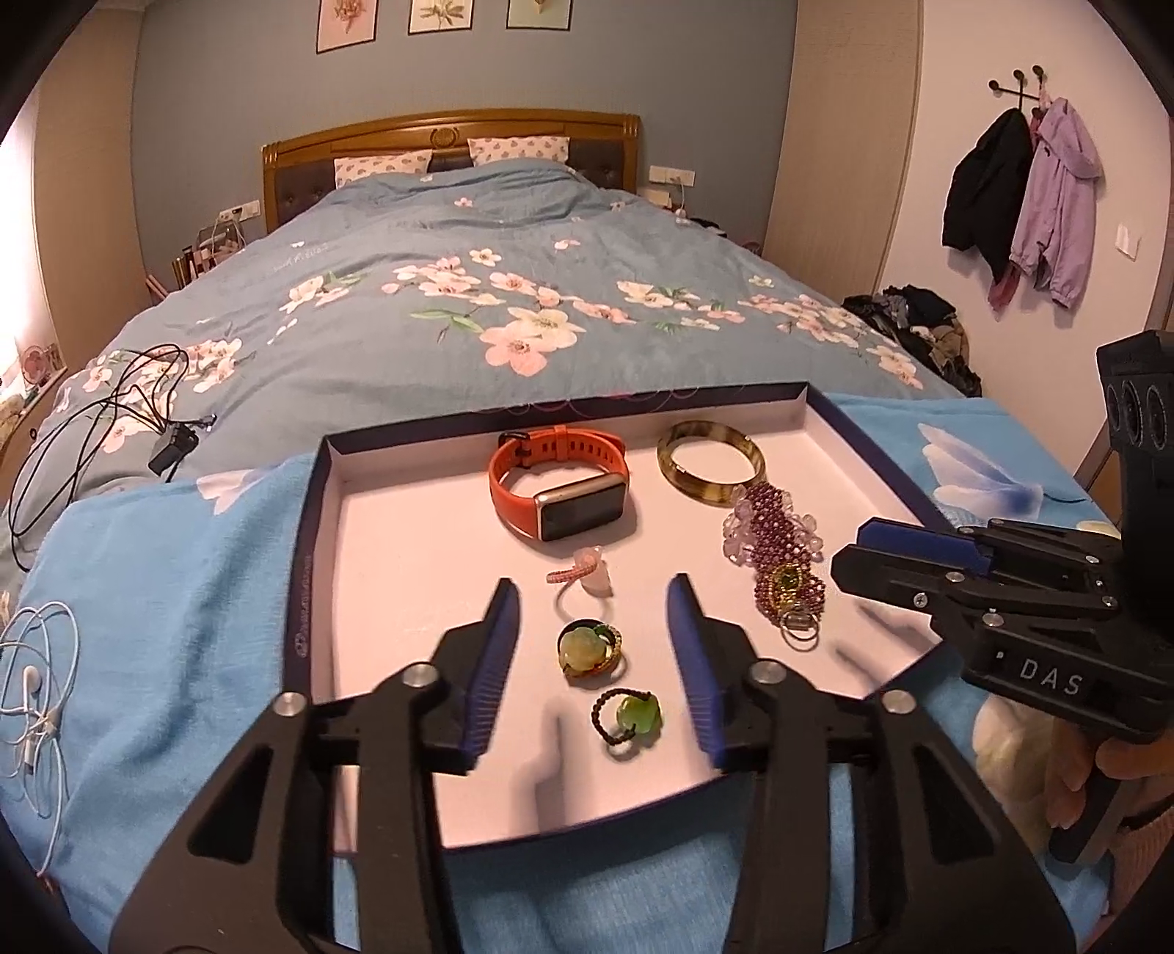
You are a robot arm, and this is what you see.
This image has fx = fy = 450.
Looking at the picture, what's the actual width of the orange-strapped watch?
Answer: Around 6.1 centimetres, I'd say.
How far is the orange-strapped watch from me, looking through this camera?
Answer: Somewhere near 19.3 centimetres.
